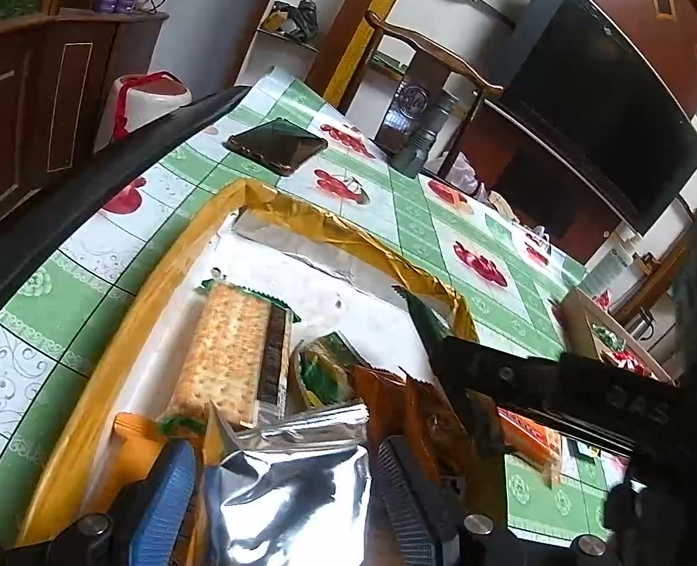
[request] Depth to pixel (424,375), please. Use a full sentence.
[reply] The distance between the lens and pixel (424,375) is 27.1 centimeters.
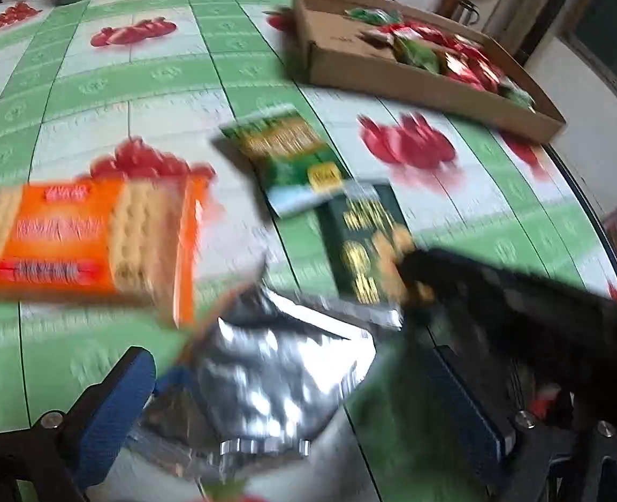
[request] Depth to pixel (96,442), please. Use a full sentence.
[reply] The distance between the lens and pixel (96,442) is 5.9 centimeters.
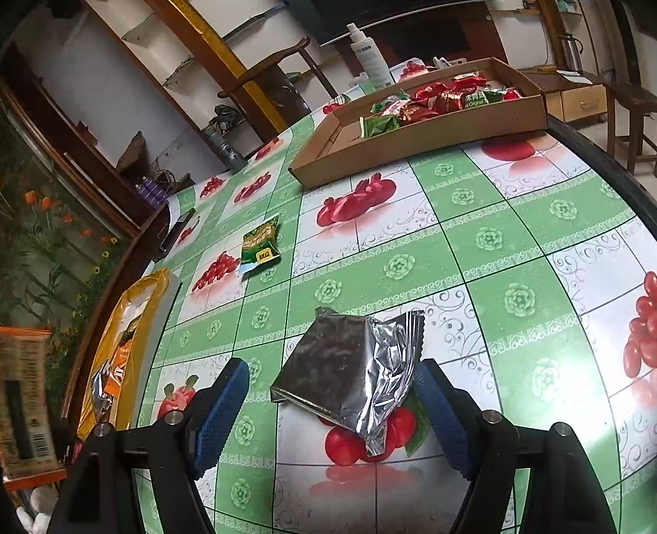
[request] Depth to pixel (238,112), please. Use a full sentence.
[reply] The distance between the lens and pixel (238,112) is 139.1 centimeters.
